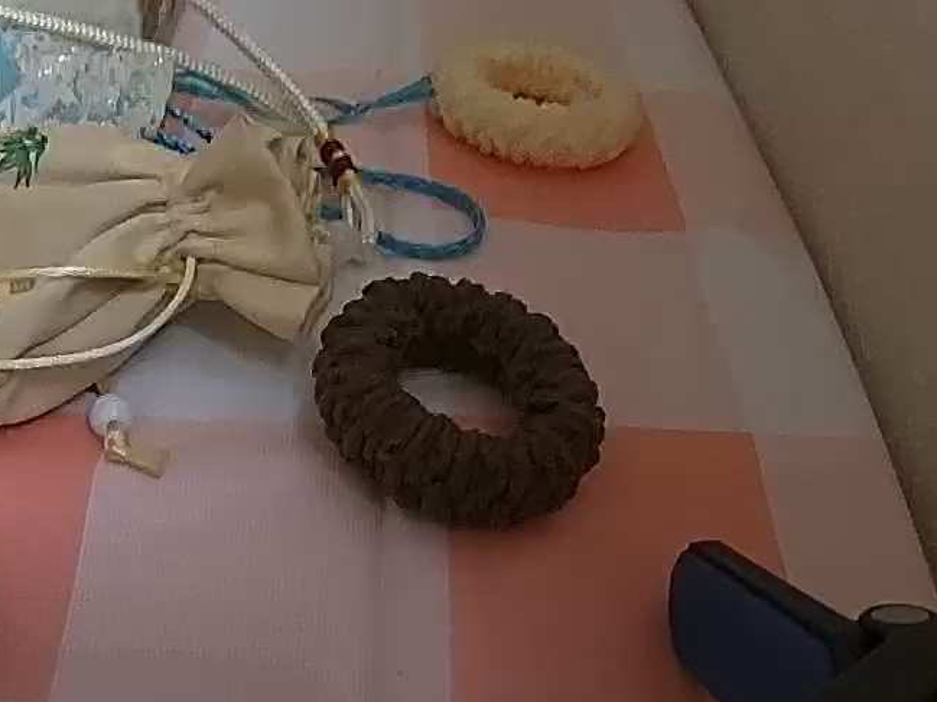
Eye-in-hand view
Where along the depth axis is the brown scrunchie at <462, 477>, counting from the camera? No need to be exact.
about 15 centimetres

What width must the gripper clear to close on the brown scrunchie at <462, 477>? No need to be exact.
about 5 centimetres

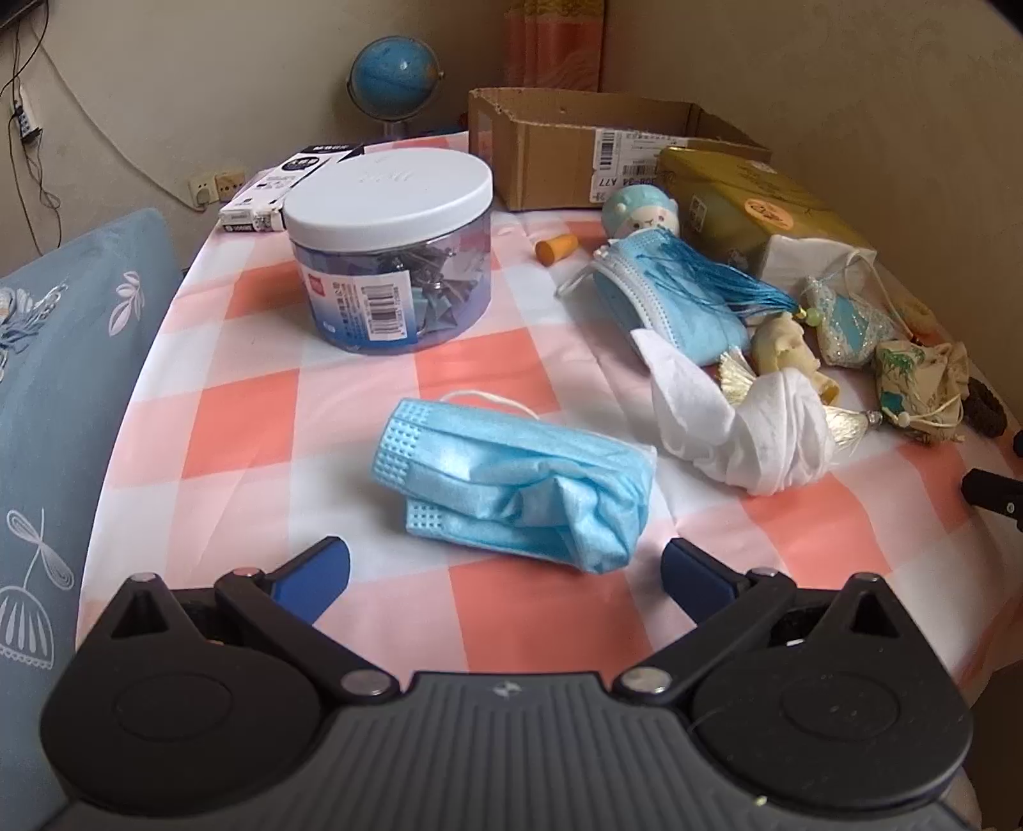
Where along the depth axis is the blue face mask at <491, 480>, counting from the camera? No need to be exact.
about 14 centimetres

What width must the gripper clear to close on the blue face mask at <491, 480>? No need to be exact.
about 4 centimetres

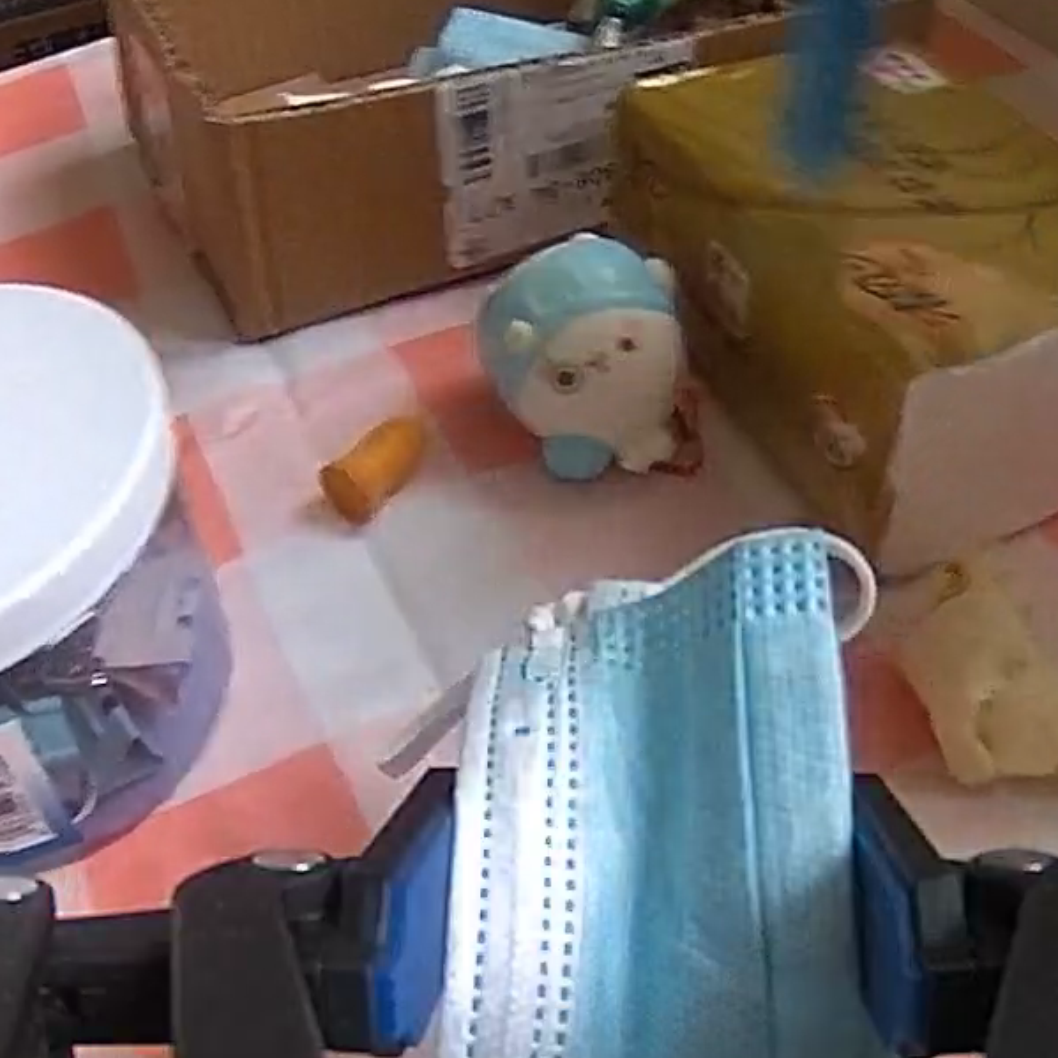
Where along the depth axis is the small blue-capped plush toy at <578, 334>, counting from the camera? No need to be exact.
about 29 centimetres

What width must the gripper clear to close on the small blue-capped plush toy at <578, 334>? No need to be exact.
about 4 centimetres

